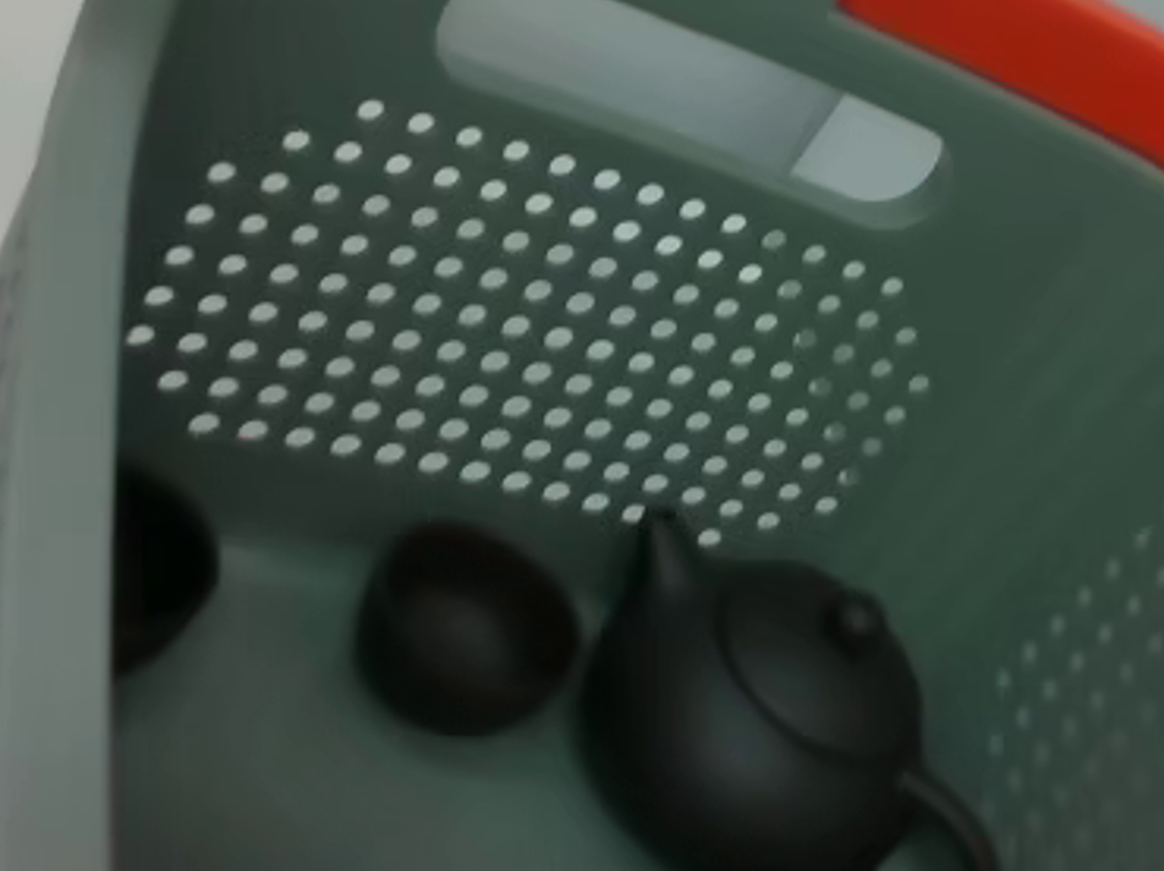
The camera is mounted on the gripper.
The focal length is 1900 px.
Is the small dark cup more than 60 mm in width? no
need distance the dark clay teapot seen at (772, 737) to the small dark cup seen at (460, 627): ~72 mm
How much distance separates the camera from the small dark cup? ~413 mm
